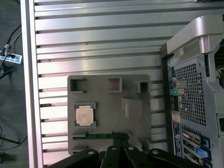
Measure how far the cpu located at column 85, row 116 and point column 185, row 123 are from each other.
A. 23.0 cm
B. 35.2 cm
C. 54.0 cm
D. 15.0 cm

A.

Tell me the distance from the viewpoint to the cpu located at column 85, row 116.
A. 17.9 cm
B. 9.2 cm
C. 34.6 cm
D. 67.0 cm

C.

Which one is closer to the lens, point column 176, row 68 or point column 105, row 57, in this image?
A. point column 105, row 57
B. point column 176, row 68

B.

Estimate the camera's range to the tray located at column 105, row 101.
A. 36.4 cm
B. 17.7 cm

A.

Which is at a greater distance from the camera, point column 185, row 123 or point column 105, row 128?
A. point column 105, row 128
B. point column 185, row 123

A.

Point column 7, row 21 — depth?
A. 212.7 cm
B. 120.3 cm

B.

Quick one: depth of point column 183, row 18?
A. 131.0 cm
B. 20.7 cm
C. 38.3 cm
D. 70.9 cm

C.

